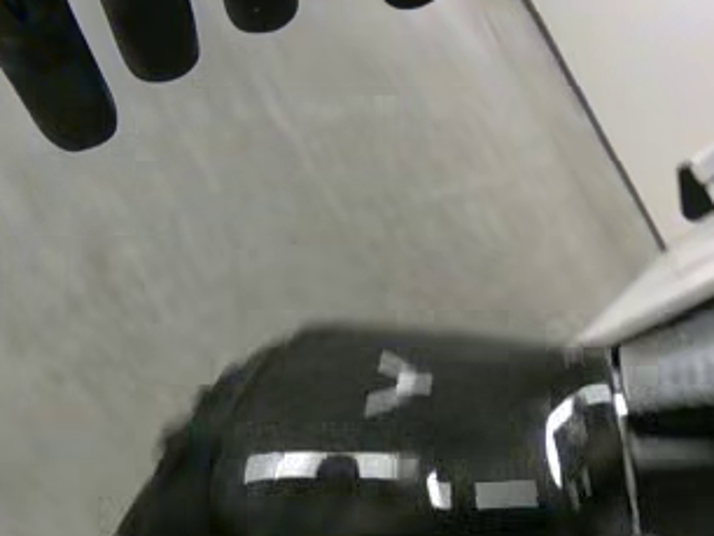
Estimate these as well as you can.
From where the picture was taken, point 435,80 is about 1895 millimeters away.
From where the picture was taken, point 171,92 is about 1197 millimeters away.
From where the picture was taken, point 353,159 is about 1474 millimeters away.
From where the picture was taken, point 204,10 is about 1346 millimeters away.
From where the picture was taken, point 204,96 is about 1245 millimeters away.
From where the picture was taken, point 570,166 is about 2340 millimeters away.
